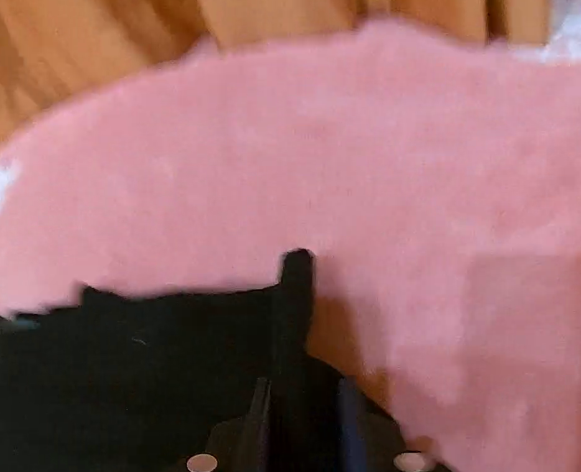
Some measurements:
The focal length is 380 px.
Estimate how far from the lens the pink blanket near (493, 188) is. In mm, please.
The pink blanket near (493, 188) lies at roughly 169 mm from the camera.
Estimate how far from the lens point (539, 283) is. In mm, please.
Point (539, 283) lies at roughly 139 mm from the camera.
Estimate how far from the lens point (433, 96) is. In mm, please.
Point (433, 96) lies at roughly 214 mm from the camera.
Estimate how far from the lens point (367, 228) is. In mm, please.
Point (367, 228) lies at roughly 180 mm from the camera.
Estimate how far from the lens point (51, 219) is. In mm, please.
Point (51, 219) lies at roughly 286 mm from the camera.
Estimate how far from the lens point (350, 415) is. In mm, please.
Point (350, 415) lies at roughly 90 mm from the camera.
